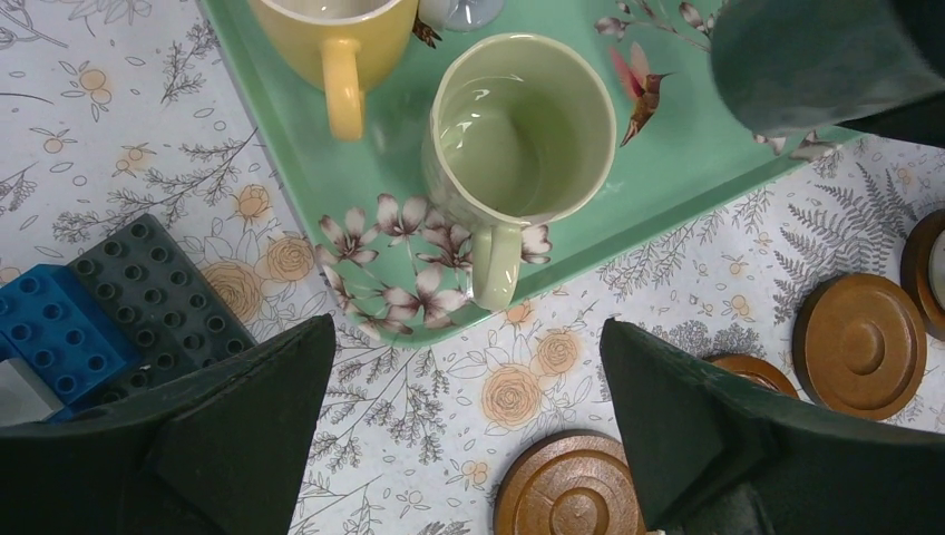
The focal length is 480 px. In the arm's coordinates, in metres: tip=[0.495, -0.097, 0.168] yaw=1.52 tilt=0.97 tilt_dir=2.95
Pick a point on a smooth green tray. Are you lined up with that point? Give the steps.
Smooth green tray: pixel (693, 161)
Where the gripper would land if it went straight down: (423, 323)
Offset right in the picture ≈ 0.187 m
Offset up in the picture ≈ 0.113 m
Picture right, in the arm's axes = (cos(yaw), sin(yaw)) = (cos(1.52), sin(1.52)) = (0.051, 0.999)
Picture up, in the arm's axes = (-sin(yaw), cos(yaw)) = (-0.999, 0.051)
Move = offset right × picture right + offset up × picture up = 0.187 × (0.051, 0.999) + 0.113 × (-0.999, 0.051) = (-0.103, 0.193) m
Goal = tip + move = (0.495, -0.097) + (-0.103, 0.193) = (0.392, 0.096) m
Length of the move = √((-0.103)² + 0.193²) = 0.219 m
Lined up (within 0.02 m)? 0.219 ≥ 0.02, so no
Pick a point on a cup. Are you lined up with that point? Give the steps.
Cup: pixel (519, 142)
Where the gripper would land if it went straight down: (423, 323)
Offset right in the picture ≈ 0.058 m
Offset up in the picture ≈ 0.114 m
Picture right, in the arm's axes = (cos(yaw), sin(yaw)) = (cos(1.52), sin(1.52)) = (0.051, 0.999)
Picture up, in the arm's axes = (-sin(yaw), cos(yaw)) = (-0.999, 0.051)
Move = offset right × picture right + offset up × picture up = 0.058 × (0.051, 0.999) + 0.114 × (-0.999, 0.051) = (-0.111, 0.064) m
Goal = tip + move = (0.495, -0.097) + (-0.111, 0.064) = (0.384, -0.033) m
Length of the move = √((-0.111)² + 0.064²) = 0.128 m
Lined up (within 0.02 m)? 0.128 ≥ 0.02, so no
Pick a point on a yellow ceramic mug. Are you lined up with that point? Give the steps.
Yellow ceramic mug: pixel (339, 39)
Where the gripper would land if it went straight down: (423, 323)
Offset right in the picture ≈ -0.046 m
Offset up in the picture ≈ 0.119 m
Picture right, in the arm's axes = (cos(yaw), sin(yaw)) = (cos(1.52), sin(1.52)) = (0.051, 0.999)
Picture up, in the arm's axes = (-sin(yaw), cos(yaw)) = (-0.999, 0.051)
Move = offset right × picture right + offset up × picture up = -0.046 × (0.051, 0.999) + 0.119 × (-0.999, 0.051) = (-0.121, -0.040) m
Goal = tip + move = (0.495, -0.097) + (-0.121, -0.040) = (0.374, -0.137) m
Length of the move = √((-0.121)² + (-0.040)²) = 0.127 m
Lined up (within 0.02 m)? 0.127 ≥ 0.02, so no
